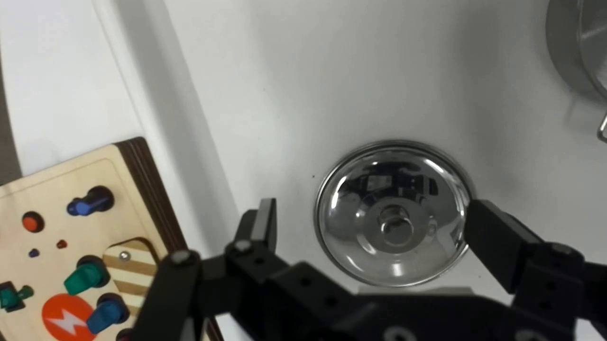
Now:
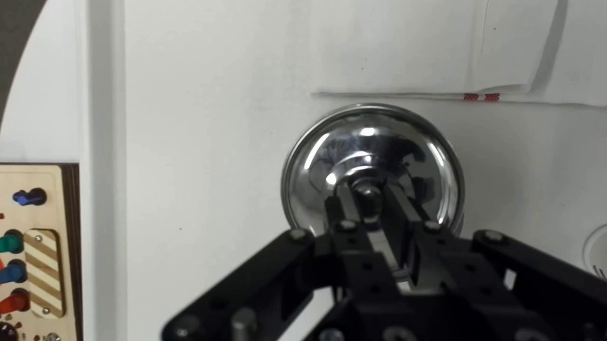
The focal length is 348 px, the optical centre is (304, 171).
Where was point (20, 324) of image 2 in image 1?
out of view
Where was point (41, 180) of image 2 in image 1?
[96, 173]
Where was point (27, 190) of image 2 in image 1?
[83, 195]
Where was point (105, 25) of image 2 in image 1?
out of view
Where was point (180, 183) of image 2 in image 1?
[292, 110]
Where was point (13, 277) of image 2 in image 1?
[112, 318]
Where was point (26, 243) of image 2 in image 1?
[111, 268]
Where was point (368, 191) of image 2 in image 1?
moved
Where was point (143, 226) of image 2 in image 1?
[258, 192]
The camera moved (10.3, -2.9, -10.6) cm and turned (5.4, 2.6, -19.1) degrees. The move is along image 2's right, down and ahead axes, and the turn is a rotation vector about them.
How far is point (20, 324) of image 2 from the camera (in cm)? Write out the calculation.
Same point in image 1: out of view, so can't triangulate
Depth ≈ 32.8 cm
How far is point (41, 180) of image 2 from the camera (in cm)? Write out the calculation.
Same point in image 1: (96, 173)
Lens distortion: small
Corrected for the turn = (96, 173) rotated by (-5.4, -2.6, 19.1) degrees = (81, 133)
Parallax in y = 133 − 180 = -47 px
Pixels from centre = 133 − 171 = -38 px
Depth = (focal length × move down − pixels from centre × move ahead) ÷ parallax = (348 × (-2.9) − (-38) × (-10.6)) ÷ (-47) = (-1009.2 − 402.8) ÷ (-47) = -1412 ÷ (-47) = 30.0 cm
